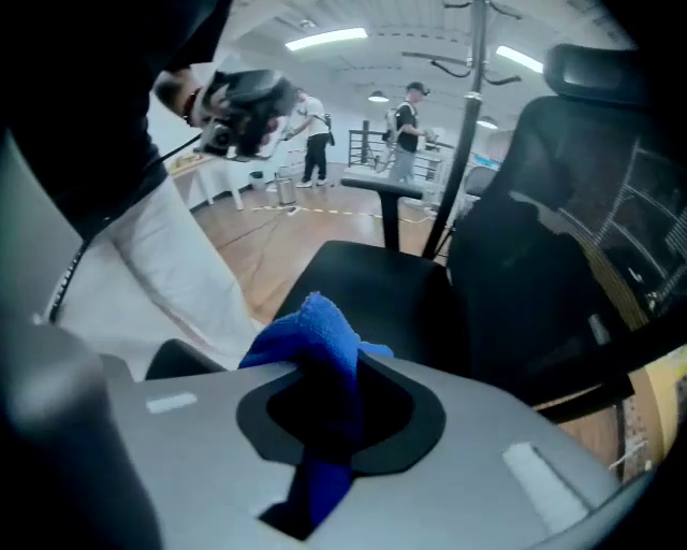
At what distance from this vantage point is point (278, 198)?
83.12 inches

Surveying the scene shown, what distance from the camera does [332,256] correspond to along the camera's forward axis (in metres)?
0.529

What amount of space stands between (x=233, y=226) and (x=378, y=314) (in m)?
1.896

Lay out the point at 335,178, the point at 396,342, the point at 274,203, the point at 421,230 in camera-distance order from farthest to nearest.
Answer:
the point at 335,178
the point at 274,203
the point at 421,230
the point at 396,342

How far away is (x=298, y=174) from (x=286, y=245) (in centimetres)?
270.4

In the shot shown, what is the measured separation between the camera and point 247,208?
1881 millimetres

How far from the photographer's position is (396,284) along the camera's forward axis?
0.460m

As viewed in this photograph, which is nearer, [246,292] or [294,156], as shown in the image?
[246,292]

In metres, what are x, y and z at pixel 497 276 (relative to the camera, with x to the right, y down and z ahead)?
(0.292, 0.009, 0.246)

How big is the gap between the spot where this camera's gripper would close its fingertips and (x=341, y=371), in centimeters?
2.4

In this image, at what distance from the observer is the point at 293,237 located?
140.8cm

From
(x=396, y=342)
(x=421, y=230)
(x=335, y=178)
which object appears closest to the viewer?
(x=396, y=342)

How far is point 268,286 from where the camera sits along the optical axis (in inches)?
40.07

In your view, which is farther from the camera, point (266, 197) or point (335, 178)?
point (335, 178)

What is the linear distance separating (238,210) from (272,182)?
126.5 cm

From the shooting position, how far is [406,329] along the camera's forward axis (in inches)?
14.64

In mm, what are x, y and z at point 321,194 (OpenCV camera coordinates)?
(-359, -1120, 2206)

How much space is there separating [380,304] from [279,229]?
142.8 centimetres

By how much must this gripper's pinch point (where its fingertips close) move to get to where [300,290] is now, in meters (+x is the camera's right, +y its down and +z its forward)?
(-0.122, -0.002, 0.336)

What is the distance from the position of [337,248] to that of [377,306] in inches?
9.74

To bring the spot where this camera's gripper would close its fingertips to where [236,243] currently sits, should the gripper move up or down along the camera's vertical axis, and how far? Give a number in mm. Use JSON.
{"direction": "up", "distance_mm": 325}

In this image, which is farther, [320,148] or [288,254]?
[320,148]

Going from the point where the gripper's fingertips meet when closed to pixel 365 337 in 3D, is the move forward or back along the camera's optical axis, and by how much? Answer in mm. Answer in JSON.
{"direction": "forward", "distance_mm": 250}

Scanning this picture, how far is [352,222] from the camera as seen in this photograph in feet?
5.343

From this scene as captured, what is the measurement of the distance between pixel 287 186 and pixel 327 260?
1.803m

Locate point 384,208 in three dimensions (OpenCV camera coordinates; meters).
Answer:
(0.119, -0.195, 0.474)

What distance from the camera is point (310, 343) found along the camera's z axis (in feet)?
0.254
